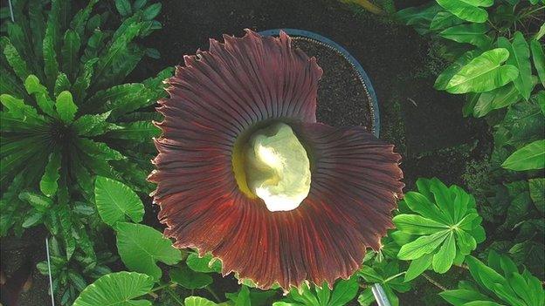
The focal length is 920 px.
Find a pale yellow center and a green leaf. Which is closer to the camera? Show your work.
Pale yellow center: at (278, 167), depth ≈ 304.5 cm
Green leaf: at (484, 73), depth ≈ 386.0 cm
Comparison: 304.5 < 386.0
Closer: pale yellow center
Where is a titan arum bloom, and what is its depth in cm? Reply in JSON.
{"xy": [268, 168], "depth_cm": 314.4}
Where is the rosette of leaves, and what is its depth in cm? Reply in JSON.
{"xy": [437, 227], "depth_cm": 379.2}
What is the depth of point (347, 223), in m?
3.221
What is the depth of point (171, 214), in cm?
304.7
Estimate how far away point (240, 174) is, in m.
3.250
